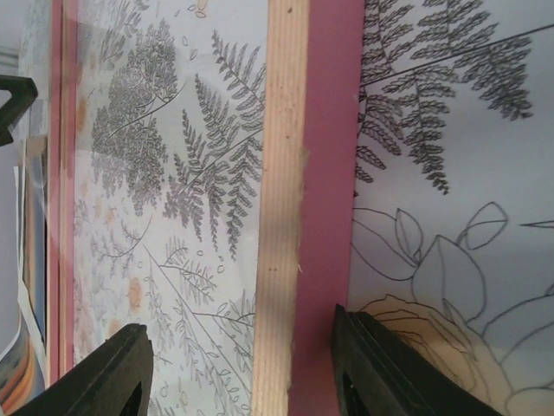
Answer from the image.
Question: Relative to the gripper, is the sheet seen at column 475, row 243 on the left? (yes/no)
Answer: no

